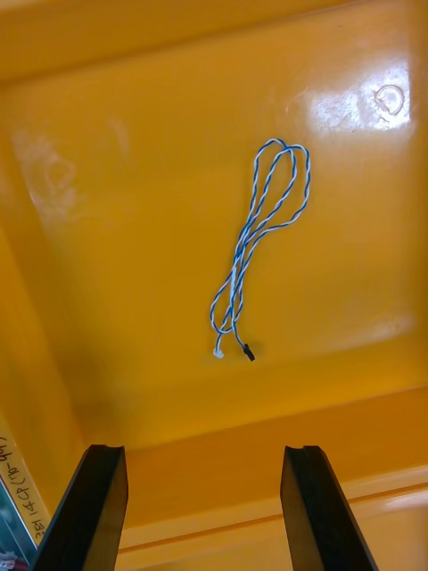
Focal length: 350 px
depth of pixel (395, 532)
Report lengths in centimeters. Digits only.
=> 32.3
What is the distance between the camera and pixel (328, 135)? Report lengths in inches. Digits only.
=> 8.7
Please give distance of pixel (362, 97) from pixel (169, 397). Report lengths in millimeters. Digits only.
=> 243
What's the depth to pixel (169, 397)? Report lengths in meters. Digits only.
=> 0.269
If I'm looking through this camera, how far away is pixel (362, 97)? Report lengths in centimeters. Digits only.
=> 21.5
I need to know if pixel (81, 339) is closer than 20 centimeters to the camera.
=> no
